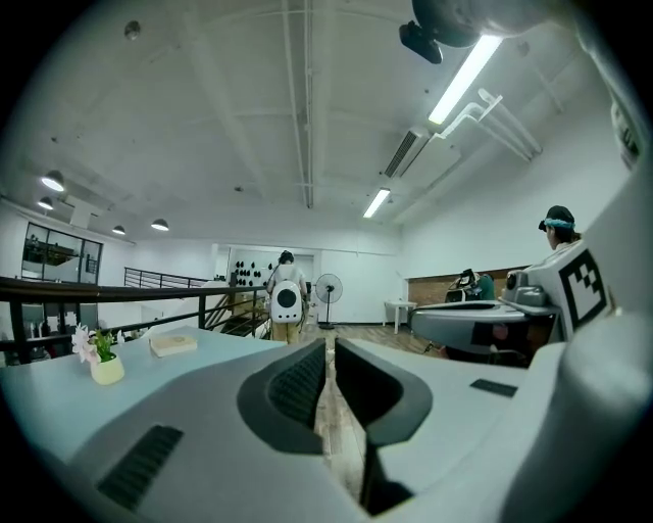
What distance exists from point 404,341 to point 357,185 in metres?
3.609

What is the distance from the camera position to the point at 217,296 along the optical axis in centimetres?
356.0

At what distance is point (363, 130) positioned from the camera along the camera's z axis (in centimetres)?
189.6

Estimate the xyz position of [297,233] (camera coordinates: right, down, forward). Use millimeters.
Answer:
(-825, -852, 4363)

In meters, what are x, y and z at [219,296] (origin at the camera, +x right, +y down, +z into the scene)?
(-2.868, 0.919, 3.640)

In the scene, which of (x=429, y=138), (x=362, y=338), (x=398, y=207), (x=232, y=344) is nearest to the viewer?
(x=232, y=344)

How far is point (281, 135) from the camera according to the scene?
7.060ft

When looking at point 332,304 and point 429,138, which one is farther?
point 332,304

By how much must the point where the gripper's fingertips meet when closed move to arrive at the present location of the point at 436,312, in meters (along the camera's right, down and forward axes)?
(0.087, -0.011, 0.003)

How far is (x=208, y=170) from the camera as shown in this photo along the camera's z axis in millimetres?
2859

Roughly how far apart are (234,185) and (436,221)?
17.044ft

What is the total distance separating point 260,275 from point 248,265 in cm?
70.6

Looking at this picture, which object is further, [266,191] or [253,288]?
[266,191]

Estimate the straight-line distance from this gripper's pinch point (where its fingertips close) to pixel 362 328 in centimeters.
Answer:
423.2

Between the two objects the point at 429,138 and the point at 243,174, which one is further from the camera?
the point at 243,174

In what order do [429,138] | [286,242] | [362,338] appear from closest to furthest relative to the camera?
[429,138] → [362,338] → [286,242]

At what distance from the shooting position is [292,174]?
10.494 feet

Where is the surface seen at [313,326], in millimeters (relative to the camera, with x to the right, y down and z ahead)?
(-318, 1661, 3839)

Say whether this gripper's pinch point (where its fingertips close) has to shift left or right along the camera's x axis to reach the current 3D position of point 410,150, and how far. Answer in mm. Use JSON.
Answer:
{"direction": "right", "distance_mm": 1028}

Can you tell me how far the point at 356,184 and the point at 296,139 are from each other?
5.644 feet

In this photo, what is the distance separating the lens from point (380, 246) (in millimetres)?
4437

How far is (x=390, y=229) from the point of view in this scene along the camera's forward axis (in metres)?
4.517

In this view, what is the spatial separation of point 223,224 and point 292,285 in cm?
423.1

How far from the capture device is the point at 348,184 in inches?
131.35

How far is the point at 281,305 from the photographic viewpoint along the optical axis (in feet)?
4.620

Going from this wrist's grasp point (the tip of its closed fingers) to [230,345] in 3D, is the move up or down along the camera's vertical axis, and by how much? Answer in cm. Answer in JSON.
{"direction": "down", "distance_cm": 42.7}

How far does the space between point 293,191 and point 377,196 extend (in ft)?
7.578
